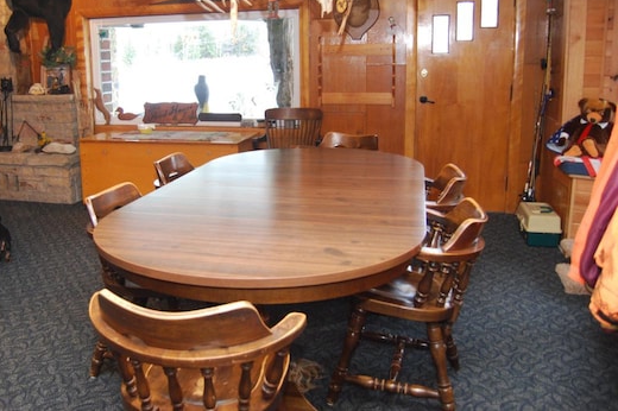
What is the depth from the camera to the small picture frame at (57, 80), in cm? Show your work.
Opposite edges: (41, 79), (71, 79)
True size across the line of sight ≈ 30.0 cm
Size in the image = 71 - 41 = 30 px
Focal length ≈ 560 px
Distance from the camera = focal length × true size / size in the image = 560 × 30.0 / 30 = 560.0 cm
